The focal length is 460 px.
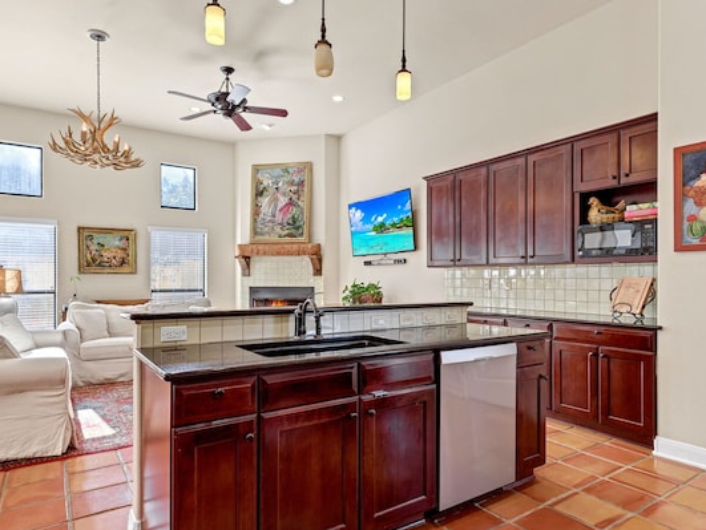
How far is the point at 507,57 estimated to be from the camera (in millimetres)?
5041

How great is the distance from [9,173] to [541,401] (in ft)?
24.7

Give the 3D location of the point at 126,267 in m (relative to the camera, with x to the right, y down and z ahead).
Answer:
(-3.65, 0.05, 7.36)

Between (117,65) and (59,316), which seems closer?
(117,65)

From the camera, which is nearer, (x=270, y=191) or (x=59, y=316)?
(x=59, y=316)

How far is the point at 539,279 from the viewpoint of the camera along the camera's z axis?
183 inches

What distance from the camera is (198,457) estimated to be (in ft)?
5.49

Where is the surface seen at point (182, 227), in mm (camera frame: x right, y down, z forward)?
(-2955, -642, 7934)

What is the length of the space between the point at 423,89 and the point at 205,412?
17.6 feet

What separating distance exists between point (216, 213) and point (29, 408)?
216 inches

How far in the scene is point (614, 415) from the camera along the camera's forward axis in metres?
3.49

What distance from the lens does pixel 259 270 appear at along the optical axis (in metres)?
8.14

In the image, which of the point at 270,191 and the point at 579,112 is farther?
the point at 270,191

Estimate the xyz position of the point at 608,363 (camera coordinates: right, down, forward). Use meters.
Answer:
(1.97, 0.76, 3.51)

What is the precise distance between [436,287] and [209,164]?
482 centimetres

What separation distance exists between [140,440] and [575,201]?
3.79 m

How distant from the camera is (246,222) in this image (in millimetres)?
8208

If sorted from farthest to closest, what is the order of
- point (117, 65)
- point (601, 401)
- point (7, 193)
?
point (7, 193) → point (117, 65) → point (601, 401)

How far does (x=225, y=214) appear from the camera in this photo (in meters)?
8.37

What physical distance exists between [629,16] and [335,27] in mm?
2586

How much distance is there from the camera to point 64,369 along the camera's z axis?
10.8 ft

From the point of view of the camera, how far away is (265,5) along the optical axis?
4140 mm

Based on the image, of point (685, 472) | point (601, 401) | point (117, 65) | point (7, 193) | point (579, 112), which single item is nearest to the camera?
point (685, 472)
